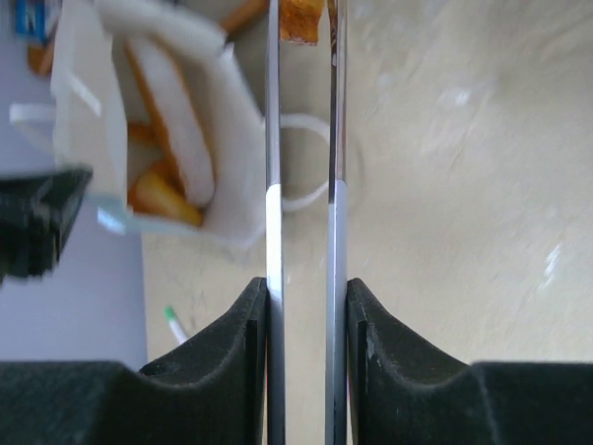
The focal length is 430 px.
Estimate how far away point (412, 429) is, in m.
0.052
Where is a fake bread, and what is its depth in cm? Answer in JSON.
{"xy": [178, 133], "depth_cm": 44.0}
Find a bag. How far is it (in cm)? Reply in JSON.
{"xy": [89, 120], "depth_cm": 36.2}
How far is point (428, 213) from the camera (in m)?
0.326
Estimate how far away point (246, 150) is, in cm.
48.4
